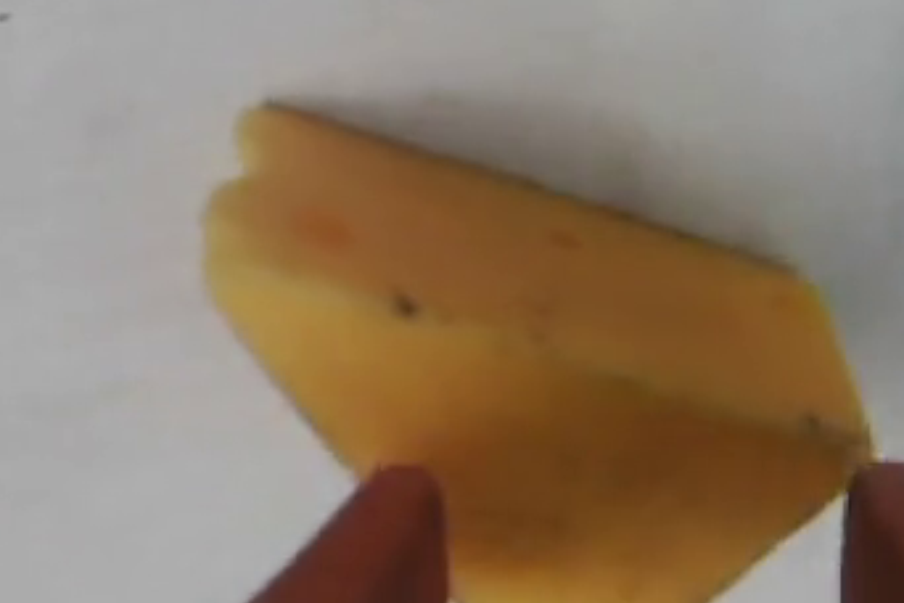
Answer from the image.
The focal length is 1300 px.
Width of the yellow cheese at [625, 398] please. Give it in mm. 59 mm.
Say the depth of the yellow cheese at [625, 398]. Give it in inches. 4.9 in.
